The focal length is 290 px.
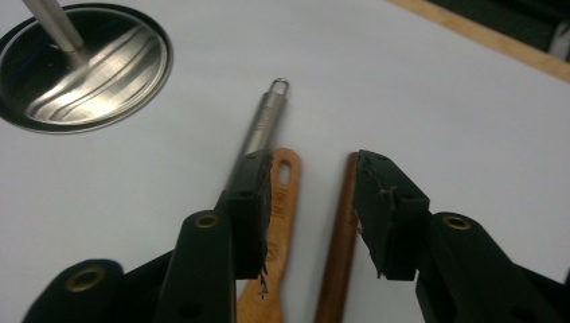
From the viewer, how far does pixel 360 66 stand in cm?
27.8

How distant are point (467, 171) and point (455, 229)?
0.20 m

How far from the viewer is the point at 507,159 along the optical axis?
0.808 feet

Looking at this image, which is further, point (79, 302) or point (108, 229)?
point (108, 229)

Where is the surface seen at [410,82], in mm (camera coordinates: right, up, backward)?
(120, 75, -275)

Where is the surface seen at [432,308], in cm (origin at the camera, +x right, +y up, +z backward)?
(3.3, -3.3, -6.4)

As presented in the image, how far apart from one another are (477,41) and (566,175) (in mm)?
161

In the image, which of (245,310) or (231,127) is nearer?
(245,310)

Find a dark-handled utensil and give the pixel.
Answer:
(343,222)

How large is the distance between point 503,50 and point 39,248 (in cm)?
44.9

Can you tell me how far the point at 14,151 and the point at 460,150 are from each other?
0.35 m

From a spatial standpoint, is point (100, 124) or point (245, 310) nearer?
point (245, 310)

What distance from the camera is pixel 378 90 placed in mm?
267

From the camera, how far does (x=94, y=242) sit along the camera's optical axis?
0.19 m

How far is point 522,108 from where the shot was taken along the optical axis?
0.27 metres

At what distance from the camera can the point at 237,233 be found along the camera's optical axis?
7.8cm

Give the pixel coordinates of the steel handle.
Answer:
(265,124)

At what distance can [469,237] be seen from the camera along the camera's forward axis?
0.212 ft

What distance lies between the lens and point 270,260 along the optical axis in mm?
186
